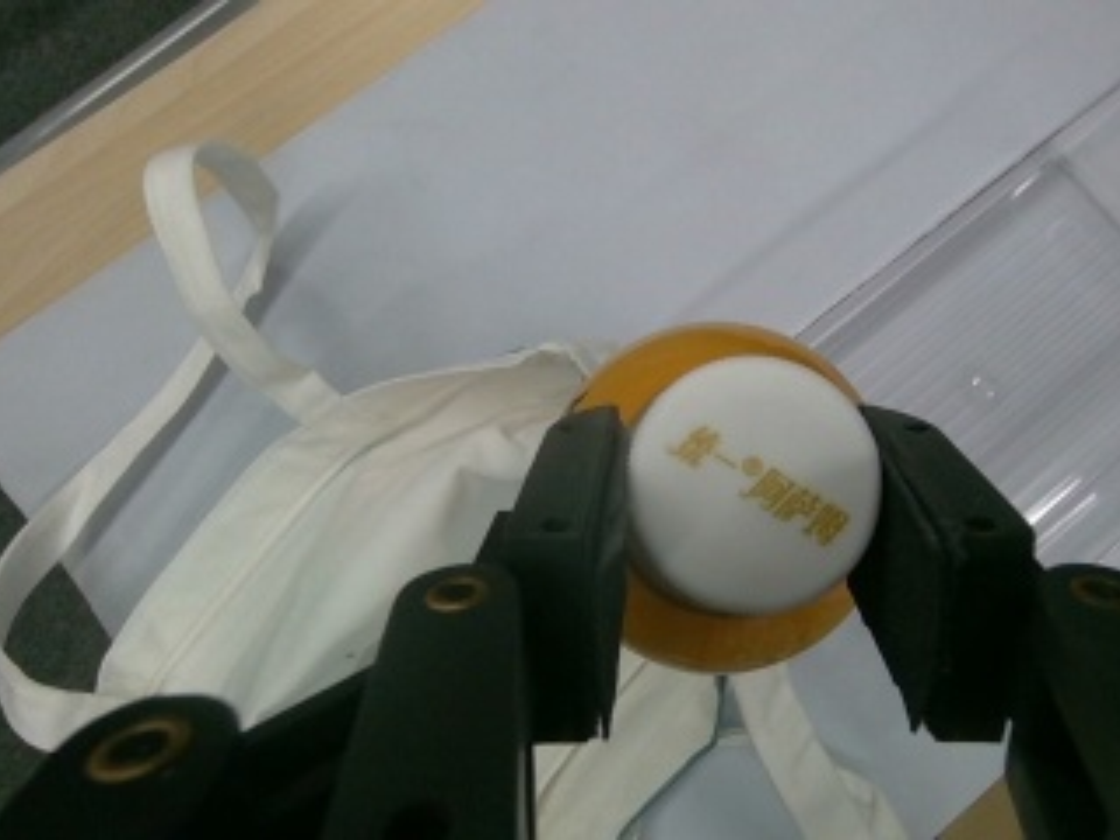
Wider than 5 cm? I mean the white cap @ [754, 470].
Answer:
no
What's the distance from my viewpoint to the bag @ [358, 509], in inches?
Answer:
approximately 13 in
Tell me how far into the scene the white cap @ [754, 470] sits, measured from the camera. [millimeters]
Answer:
approximately 90 mm
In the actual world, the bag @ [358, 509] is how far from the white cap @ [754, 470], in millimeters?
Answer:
approximately 272 mm
